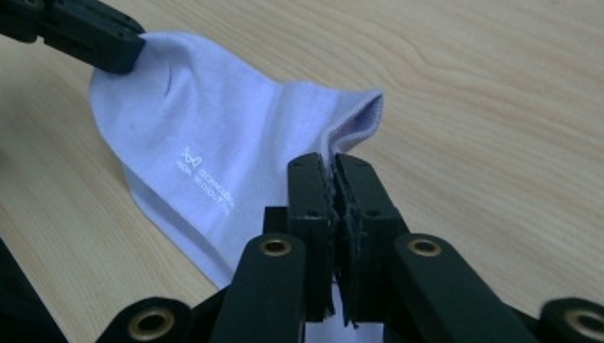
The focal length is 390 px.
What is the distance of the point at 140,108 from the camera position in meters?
0.185

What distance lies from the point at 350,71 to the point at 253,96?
88mm

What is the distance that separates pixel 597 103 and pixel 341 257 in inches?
8.28

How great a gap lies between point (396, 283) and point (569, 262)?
0.151 m

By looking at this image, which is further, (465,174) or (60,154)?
(60,154)

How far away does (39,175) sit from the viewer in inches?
9.21

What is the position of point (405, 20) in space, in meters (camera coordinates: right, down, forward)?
(0.072, -0.106, 0.266)

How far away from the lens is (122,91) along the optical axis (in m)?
0.187

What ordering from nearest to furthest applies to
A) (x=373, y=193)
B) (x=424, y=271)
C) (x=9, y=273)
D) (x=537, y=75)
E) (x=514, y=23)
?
(x=424, y=271)
(x=373, y=193)
(x=537, y=75)
(x=514, y=23)
(x=9, y=273)

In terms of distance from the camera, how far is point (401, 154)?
8.40 inches

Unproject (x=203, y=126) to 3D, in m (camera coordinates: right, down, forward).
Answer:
(-0.048, -0.022, 0.186)

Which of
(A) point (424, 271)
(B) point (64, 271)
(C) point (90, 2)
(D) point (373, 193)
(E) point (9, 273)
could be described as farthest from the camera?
(E) point (9, 273)

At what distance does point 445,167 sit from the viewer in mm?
207

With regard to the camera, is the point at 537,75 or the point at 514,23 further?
the point at 514,23

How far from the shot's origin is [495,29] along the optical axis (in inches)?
9.95

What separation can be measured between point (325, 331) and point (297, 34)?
0.196 meters

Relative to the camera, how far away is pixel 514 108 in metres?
0.220

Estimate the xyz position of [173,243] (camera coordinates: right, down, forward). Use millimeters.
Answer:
(-67, 38, 201)

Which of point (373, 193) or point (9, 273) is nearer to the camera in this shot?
point (373, 193)

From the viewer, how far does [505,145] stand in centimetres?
20.9

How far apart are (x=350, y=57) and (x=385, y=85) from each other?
0.034 meters

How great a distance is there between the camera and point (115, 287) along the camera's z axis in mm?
193

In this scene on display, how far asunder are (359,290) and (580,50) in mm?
245
